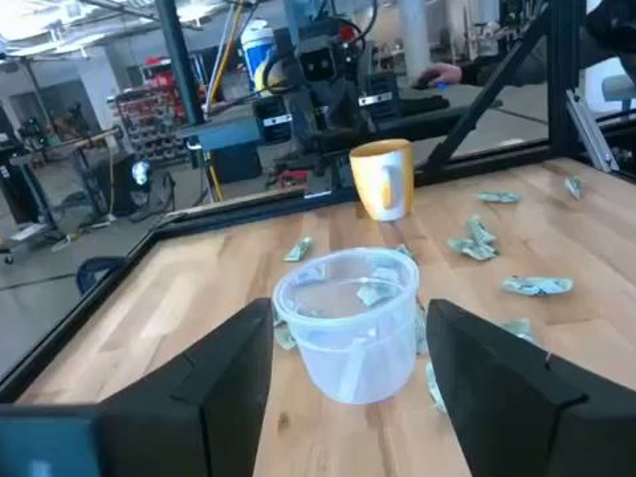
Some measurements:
Work out how far the point at 440,359 is from the camera's viewpoint. Answer: 10 cm
If I'm looking through this camera, how far away is the point at 44,60? Answer: 322 cm
Compute the norm of the vector from the point at 265,60 to the point at 418,308. Answer: 38 cm
How far from the camera would you say the point at 418,308 is? Answer: 33 cm
How far is the point at 619,289 from me, looking through this camera? Answer: 30 cm
Which has the larger distance to the camera, the point at 265,60 or the point at 505,130? Answer: the point at 505,130
